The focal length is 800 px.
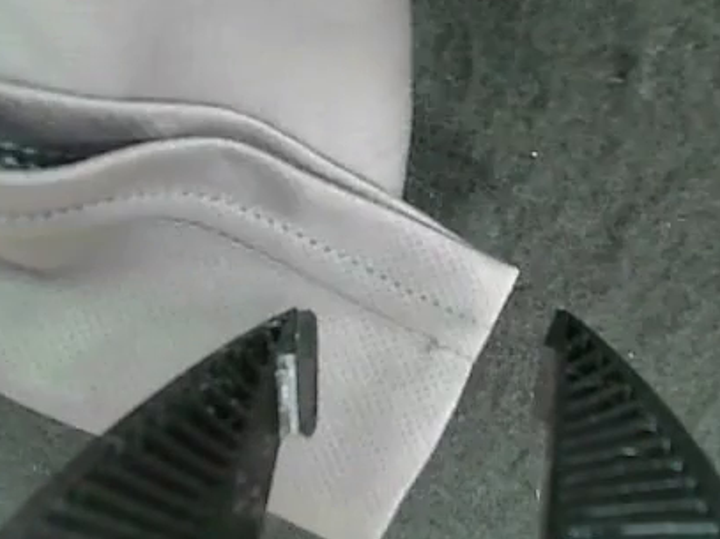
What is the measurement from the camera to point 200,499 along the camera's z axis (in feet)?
0.32

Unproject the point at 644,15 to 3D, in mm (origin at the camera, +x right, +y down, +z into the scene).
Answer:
(49, -44, 137)

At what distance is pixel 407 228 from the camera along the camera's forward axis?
0.15 m

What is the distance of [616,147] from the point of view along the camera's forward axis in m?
0.15

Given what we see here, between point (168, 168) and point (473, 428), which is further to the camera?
point (473, 428)

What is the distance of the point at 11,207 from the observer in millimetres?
146

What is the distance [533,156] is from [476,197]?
0.044 ft

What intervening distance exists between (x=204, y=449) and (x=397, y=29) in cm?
7.6

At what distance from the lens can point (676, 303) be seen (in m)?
0.17

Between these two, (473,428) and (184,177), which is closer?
(184,177)

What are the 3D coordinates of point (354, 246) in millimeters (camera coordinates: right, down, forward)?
(-1, -4, 150)

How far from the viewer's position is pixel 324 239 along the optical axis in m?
0.15

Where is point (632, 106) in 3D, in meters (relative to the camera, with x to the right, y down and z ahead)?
(0.050, -0.030, 0.147)

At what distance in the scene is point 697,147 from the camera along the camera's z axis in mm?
151

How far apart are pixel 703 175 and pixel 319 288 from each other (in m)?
0.08

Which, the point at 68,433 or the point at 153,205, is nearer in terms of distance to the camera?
the point at 153,205

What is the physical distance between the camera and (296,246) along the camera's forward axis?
15.3cm

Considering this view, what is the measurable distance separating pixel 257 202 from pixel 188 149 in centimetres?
1.6

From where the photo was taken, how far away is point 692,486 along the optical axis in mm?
95

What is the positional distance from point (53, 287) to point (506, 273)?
3.57 inches

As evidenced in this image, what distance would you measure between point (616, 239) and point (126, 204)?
0.10 metres
